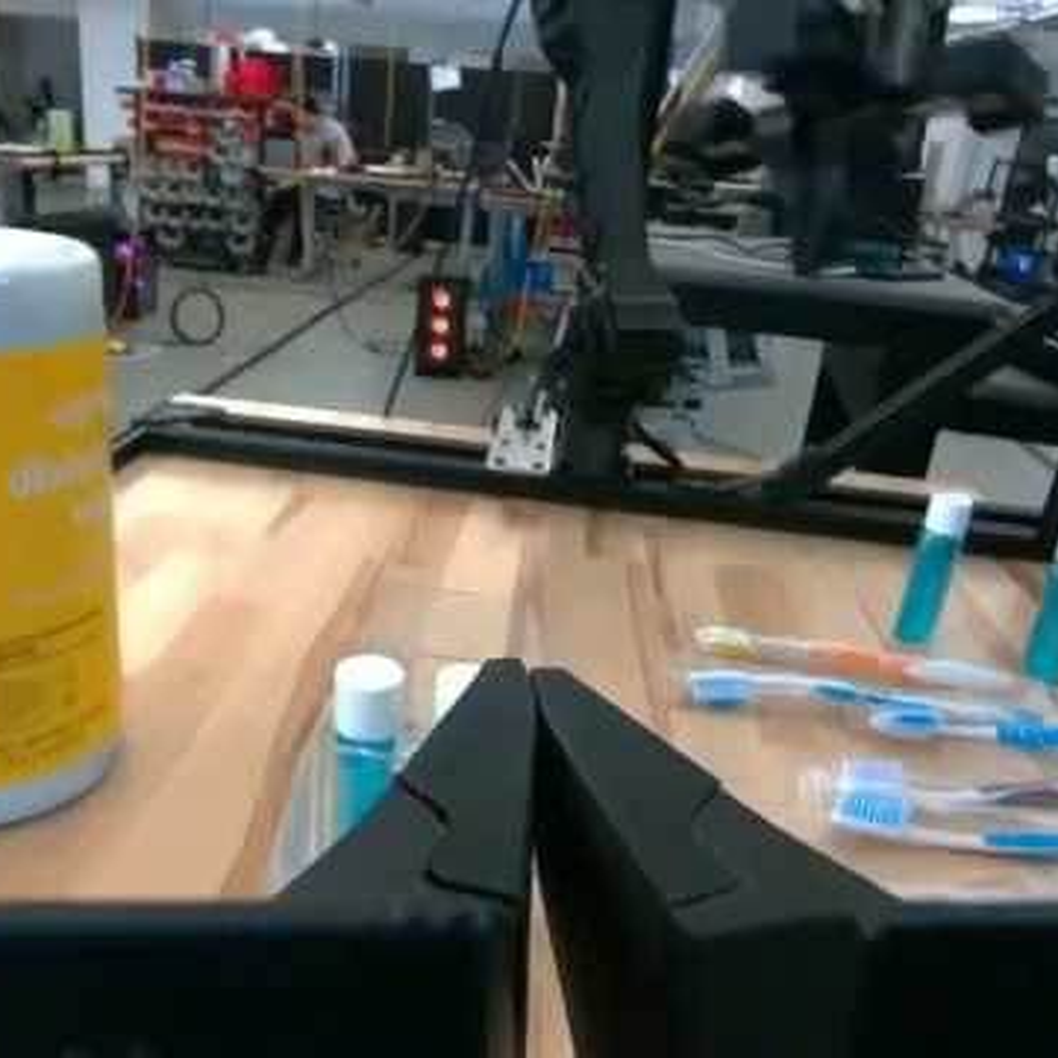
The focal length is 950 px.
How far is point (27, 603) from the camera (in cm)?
31.9
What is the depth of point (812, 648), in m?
0.49
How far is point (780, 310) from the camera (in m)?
0.96
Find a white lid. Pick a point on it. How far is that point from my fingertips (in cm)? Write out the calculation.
Where the fingertips would meet: pixel (529, 698), depth ~ 11.0 cm
White lid: pixel (368, 677), depth ~ 31.2 cm
Ahead = object depth - fingertip depth = 31.2 - 11.0 = 20.2 cm
Right of the fingertips ~ -3.4 cm
Down from the fingertips ~ 2.8 cm
Total distance = sqrt(ahead**2 + right**2 + down**2) = sqrt(20.2**2 + (-3.4)**2 + 2.8**2) = 20.7 cm
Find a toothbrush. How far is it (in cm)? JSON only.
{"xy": [874, 809], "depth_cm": 38.0}
